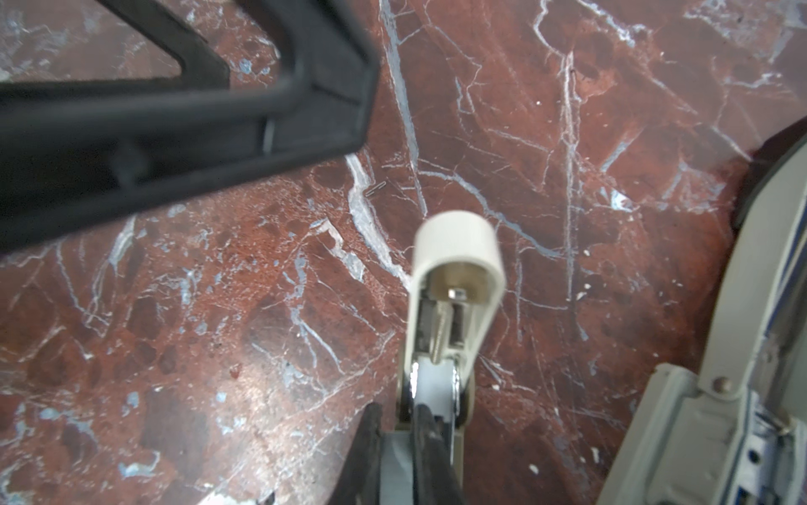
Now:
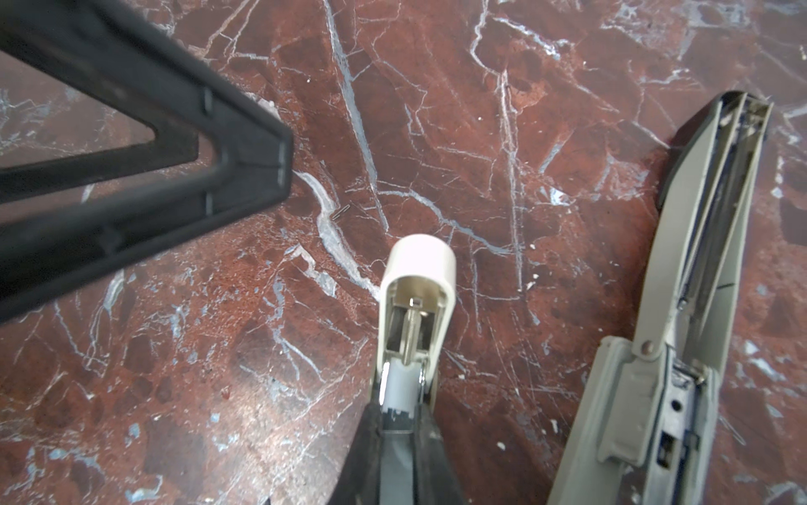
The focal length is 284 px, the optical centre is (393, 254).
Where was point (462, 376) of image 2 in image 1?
[496, 387]
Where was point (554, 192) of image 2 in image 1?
[615, 195]
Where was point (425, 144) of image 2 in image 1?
[475, 124]
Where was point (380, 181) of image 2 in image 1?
[422, 159]
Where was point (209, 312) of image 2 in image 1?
[223, 281]
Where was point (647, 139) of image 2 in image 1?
[727, 148]
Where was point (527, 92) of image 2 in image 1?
[594, 79]
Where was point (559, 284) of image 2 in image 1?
[613, 298]
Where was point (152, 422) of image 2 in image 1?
[152, 393]
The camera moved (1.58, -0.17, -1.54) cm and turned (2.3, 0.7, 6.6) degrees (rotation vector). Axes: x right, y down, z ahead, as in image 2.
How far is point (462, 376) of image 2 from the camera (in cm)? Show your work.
In image 1: (496, 387)
Lens distortion: small, but non-square pixels can throw off triangulation
Estimated depth ≈ 13.5 cm
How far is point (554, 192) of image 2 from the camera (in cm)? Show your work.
In image 1: (615, 195)
Lens distortion: small
Without the rotation = (615, 195) rotated by (-2.3, -0.7, -6.6) degrees = (600, 183)
Shift in x = 600 − 554 = 46 px
Pixels from centre = 600 − 393 = 207 px
Depth = (focal length × move right − pixels from centre × move ahead) ÷ shift = (284 × 1.58 − 207 × (-1.54)) ÷ 46 = (448.72 − (-318.78)) ÷ 46 = 767.5 ÷ 46 = 16.7 cm
